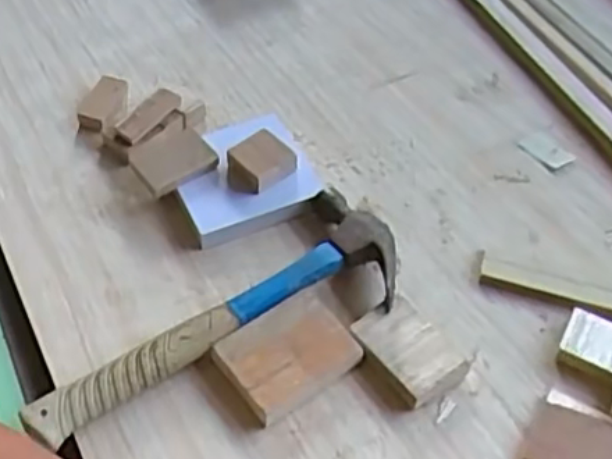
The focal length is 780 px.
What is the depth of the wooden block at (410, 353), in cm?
52.5
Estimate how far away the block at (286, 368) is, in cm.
53.0
